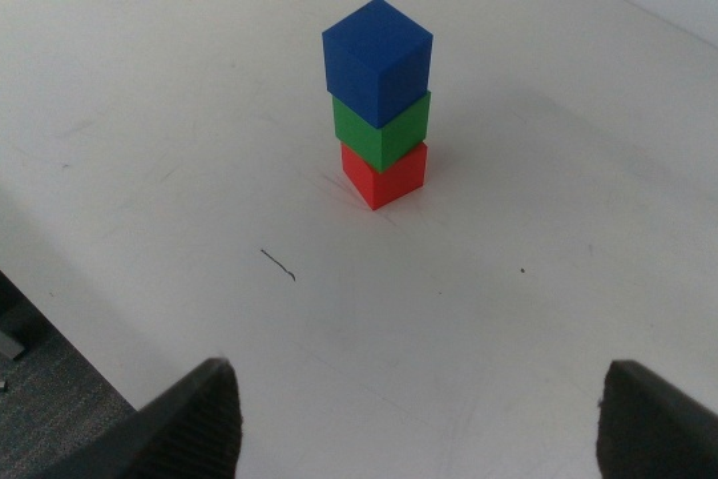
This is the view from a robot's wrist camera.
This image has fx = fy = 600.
> Does the small dark scratch at (278, 264) lie closer than 80 cm to the tips of the claw?
Yep.
